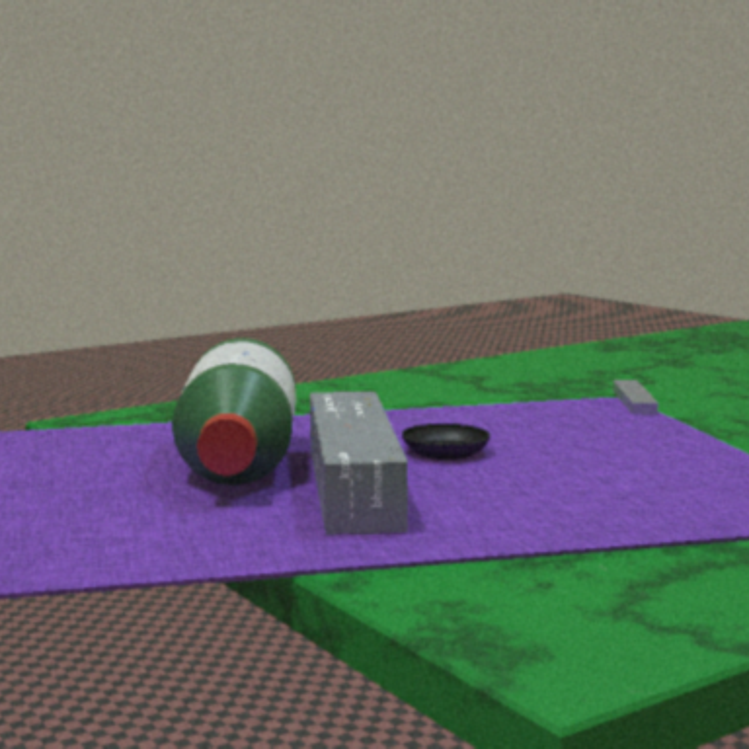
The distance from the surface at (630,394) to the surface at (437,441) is 17.7 cm.
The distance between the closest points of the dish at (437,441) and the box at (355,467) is 1.4 cm.
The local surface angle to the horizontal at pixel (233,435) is 90 degrees.
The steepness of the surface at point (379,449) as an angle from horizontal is 0 degrees.
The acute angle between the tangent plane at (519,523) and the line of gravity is 90 degrees.
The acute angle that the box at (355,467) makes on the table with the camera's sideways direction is 84 degrees.
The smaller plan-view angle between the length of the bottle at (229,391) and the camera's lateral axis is 87 degrees.
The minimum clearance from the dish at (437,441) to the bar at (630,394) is 13.9 cm.
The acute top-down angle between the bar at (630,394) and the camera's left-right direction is 89 degrees.
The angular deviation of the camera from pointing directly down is 78 degrees.
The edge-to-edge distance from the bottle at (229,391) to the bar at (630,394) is 23.7 cm.
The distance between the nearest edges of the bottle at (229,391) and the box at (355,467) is 0.9 cm.
